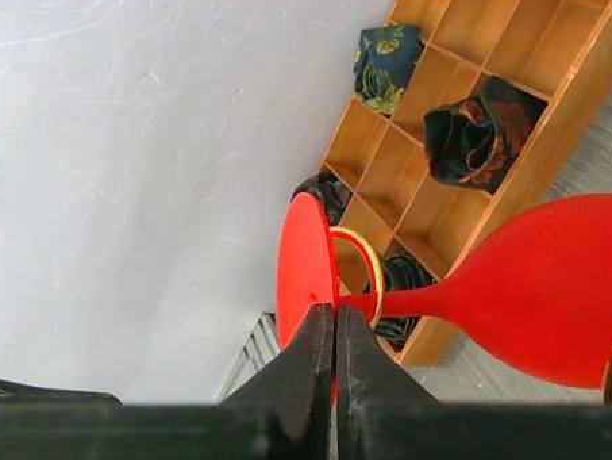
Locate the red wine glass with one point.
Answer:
(595,279)

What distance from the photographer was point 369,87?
573 mm

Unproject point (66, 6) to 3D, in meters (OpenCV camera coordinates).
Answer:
(-0.207, -0.194, 0.482)

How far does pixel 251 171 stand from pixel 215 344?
0.296 metres

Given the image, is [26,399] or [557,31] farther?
[557,31]

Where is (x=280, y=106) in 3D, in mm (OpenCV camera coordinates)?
(-28, -138, 604)

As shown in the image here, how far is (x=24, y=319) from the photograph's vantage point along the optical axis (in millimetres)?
658

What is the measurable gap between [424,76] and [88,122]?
337 mm

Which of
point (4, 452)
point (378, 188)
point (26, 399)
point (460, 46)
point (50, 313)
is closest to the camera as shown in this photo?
point (4, 452)

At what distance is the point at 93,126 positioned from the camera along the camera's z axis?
551 mm

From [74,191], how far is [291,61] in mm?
269

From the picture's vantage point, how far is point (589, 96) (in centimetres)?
39.1

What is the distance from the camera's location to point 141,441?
3.3 centimetres

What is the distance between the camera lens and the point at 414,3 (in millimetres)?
569

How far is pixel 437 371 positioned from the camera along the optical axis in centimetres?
49.5

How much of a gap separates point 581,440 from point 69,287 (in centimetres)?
69.3

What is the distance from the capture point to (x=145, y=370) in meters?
0.782

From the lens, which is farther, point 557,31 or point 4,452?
point 557,31
